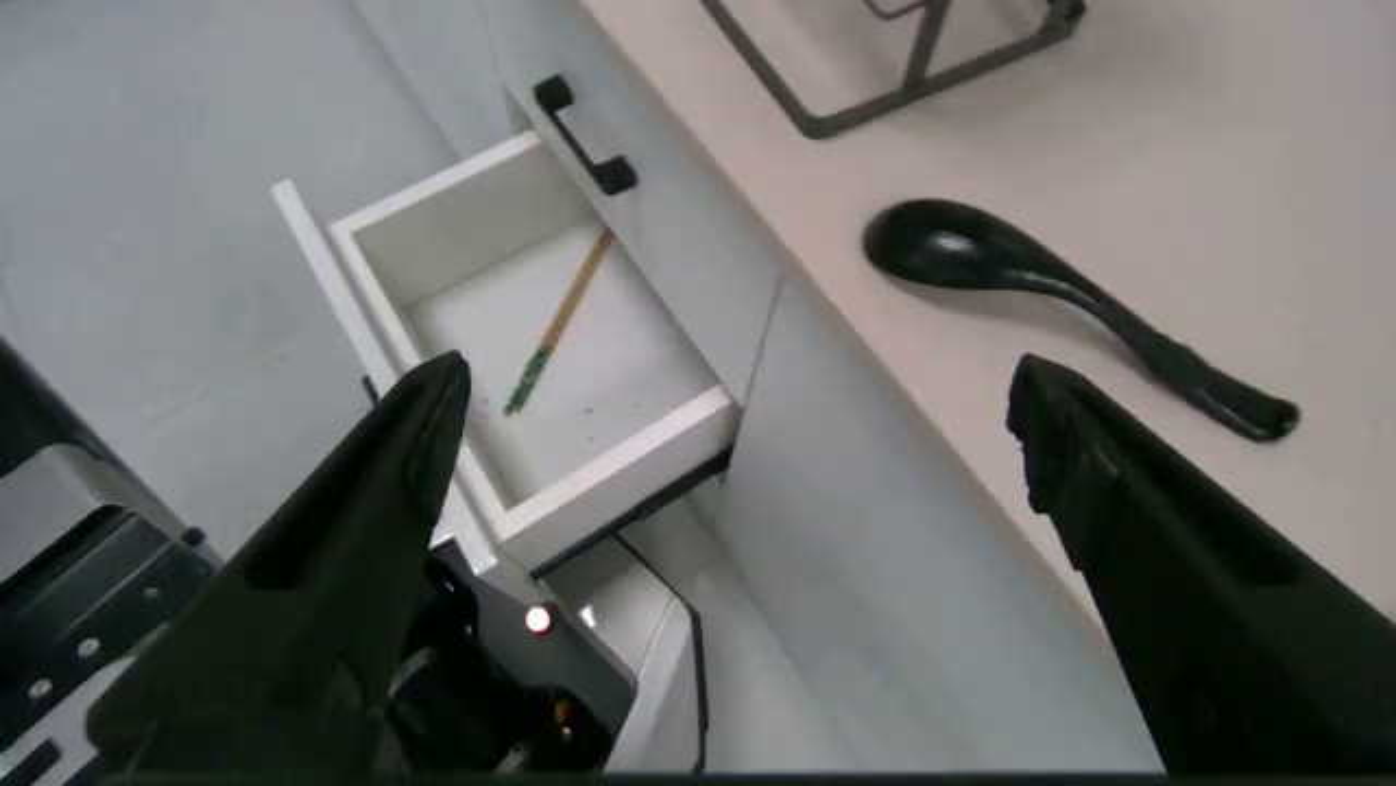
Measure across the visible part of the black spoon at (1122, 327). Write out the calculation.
Physical size ~ 16.3 cm
Opposite edges: (878, 215), (1298, 408)
Size in the image = sqrt((1298 - 878)**2 + (408 - 215)**2) = 462 px
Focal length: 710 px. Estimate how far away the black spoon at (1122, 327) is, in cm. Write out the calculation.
Distance = focal length * physical size / size in the image = 710 * 16.3 / 462 = 25.0 cm
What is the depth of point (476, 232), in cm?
70.0
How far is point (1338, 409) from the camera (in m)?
0.261
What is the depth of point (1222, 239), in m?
0.287
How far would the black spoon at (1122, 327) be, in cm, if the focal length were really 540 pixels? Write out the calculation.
Distance = focal length * physical size / size in the image = 540 * 16.3 / 462 = 19.1 cm
